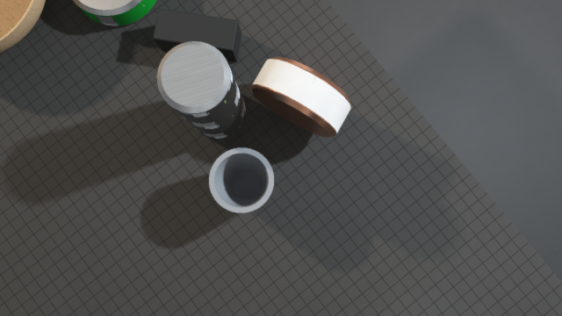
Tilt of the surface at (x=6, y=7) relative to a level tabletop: 0°
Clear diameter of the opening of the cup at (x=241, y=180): 45 millimeters
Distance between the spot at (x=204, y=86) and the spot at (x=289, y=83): 79 millimeters
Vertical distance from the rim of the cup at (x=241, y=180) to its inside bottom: 56 millimeters
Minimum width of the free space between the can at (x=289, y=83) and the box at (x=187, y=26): 33 millimeters
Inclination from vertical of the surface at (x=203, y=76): 90°
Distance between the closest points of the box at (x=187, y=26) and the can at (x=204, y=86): 25 millimeters
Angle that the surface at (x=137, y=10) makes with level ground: 89°
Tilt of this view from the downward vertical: 6°
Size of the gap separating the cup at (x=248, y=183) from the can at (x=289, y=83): 44 millimeters
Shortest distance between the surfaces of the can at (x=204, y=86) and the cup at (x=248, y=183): 21 millimeters
